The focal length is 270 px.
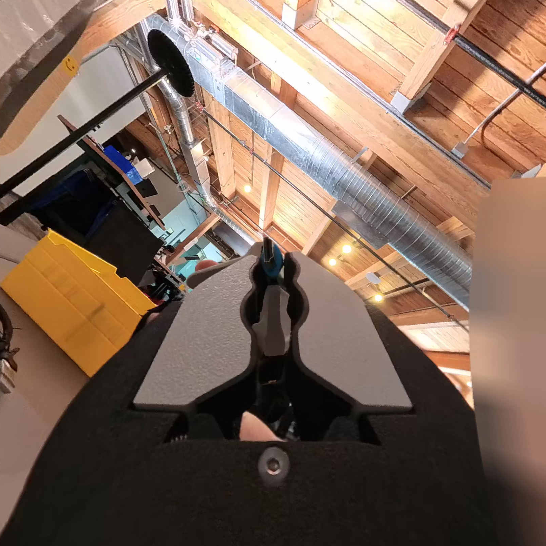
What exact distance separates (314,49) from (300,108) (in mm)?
1148

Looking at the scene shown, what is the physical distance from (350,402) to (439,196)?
2.808 metres

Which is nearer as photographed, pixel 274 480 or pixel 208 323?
pixel 274 480

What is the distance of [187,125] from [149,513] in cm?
526.7

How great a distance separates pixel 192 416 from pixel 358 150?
381.0 centimetres

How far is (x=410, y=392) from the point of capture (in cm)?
6.6

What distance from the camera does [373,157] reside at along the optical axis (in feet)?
9.370

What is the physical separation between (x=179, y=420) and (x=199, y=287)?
49 mm

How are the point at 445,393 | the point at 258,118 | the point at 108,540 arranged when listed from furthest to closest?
the point at 258,118
the point at 445,393
the point at 108,540

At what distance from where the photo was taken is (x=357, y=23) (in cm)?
234.8

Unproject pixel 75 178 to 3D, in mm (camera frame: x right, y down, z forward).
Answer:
(-1934, -921, 2696)

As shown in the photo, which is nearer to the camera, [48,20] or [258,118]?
[48,20]

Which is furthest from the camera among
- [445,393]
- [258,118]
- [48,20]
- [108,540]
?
[258,118]

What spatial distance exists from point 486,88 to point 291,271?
2.901m

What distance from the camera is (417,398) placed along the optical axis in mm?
64

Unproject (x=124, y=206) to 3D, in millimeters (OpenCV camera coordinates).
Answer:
(-785, -351, 1457)

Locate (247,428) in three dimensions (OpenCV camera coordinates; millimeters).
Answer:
(-37, 222, 387)

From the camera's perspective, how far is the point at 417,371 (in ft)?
0.233

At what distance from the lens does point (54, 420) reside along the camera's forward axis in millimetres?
266

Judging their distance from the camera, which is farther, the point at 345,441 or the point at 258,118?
the point at 258,118

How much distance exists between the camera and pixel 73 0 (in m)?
0.366

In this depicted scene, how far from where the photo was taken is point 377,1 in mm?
2142

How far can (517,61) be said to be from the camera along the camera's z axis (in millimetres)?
1863
